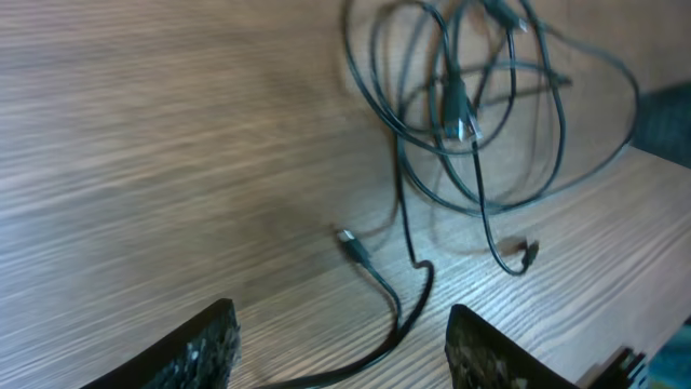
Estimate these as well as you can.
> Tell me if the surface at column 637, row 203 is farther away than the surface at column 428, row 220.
yes
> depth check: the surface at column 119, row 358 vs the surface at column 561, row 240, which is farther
the surface at column 561, row 240
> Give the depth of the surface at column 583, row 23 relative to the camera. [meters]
roughly 0.318 m
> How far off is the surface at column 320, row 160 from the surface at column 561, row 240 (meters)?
roughly 0.265 m
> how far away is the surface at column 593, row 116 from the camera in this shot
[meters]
roughly 0.341 m
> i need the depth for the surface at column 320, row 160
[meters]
roughly 0.200 m
